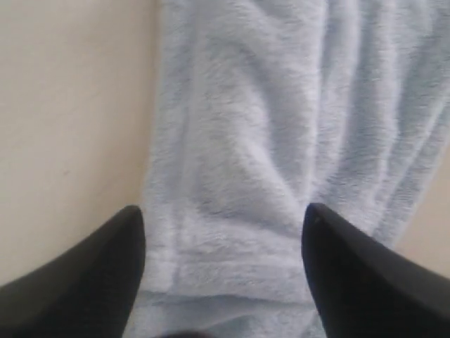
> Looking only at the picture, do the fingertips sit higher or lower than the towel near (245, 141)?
lower
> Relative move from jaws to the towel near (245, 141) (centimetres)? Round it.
right by 1; up by 1; forward by 7
